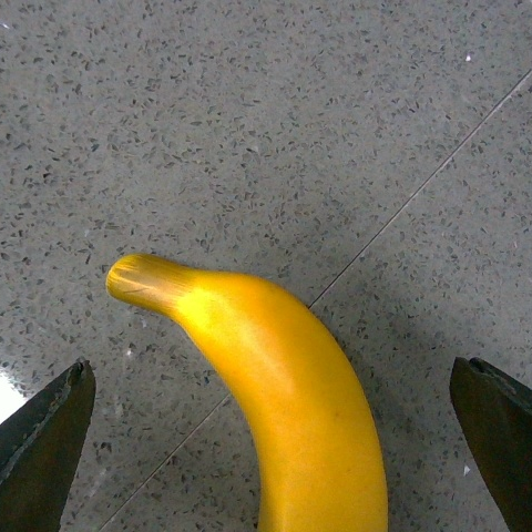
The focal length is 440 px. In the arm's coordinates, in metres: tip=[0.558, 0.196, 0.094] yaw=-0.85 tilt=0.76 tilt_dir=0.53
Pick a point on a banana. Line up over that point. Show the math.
Banana: pixel (287, 374)
Spot straight below the gripper: (226, 369)
Error right in the image ≈ 0.018 m
Error up in the image ≈ -0.001 m
Image right, in the arm's axes = (cos(yaw), sin(yaw)) = (cos(-0.85), sin(-0.85)) = (0.660, -0.751)
Image up, in the arm's axes = (-sin(yaw), cos(yaw)) = (0.751, 0.660)
Move = error right × image right + error up × image up = 0.018 × (0.660, -0.751) + (-0.001) × (0.751, 0.660) = (0.011, -0.014) m
Goal = tip + move = (0.558, 0.196) + (0.011, -0.014) = (0.569, 0.182) m
Distance to move = √(0.011² + (-0.014)²) = 0.018 m
Lined up before moving (within 0.02 m)? 0.018 < 0.02, so yes
